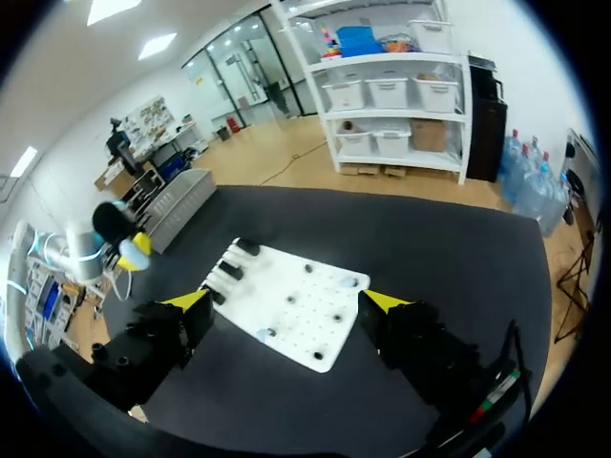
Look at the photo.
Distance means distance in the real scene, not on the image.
Distance, pixel column 155, row 196 to pixel column 278, row 226? Roughly is fine.
Answer: approximately 2.4 m
Camera distance of pixel column 156, row 124? Roughly is fine.
Answer: approximately 3.0 m
Which is the more distant of pixel column 287, row 142 and pixel column 155, row 196?
Answer: pixel column 287, row 142
distance camera pixel column 278, row 226
Roughly is fine.
Answer: approximately 0.4 m
